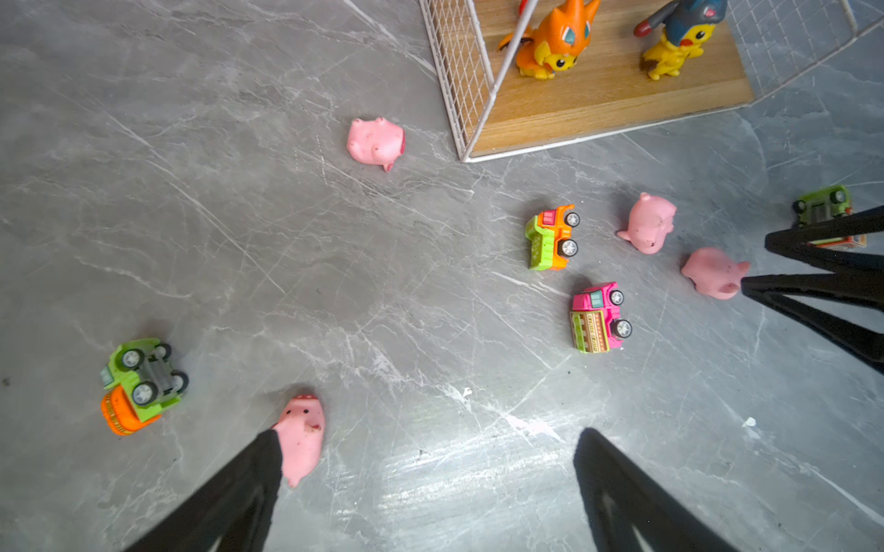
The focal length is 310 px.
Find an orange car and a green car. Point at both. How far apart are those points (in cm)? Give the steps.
Orange car: at (548, 228), depth ≈ 24.0 cm
Green car: at (139, 369), depth ≈ 19.6 cm
Gap in the image plane ≈ 28.9 cm
Depth gap = 24.0 − 19.6 = 4.4 cm
Distance = √(gap in the image plane² + depth gap²) = √(28.9² + 4.4²) = 29.2 cm
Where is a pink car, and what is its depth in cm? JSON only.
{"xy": [600, 328], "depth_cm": 23.3}
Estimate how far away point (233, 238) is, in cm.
23.7
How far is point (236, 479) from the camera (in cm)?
7.4
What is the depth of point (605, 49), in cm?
28.5
